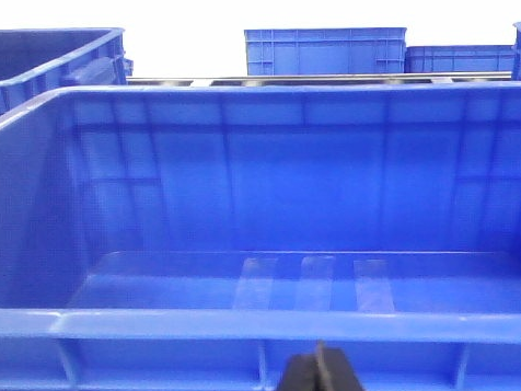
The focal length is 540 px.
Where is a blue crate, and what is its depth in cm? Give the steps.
Position in the image: (359, 49)
Endpoints: (247, 52), (404, 50)
Span in the image = √((404 - 247)² + (52 - 50)²) = 157 px
Real span ≈ 42.3 cm
Depth = focal length × real span / span in the image = 540 × 42.3 / 157 = 145.5 cm
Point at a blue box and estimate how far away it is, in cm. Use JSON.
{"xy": [425, 59], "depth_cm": 176.6}
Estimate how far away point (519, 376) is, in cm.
19.1
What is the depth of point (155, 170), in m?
0.49
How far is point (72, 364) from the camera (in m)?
0.19
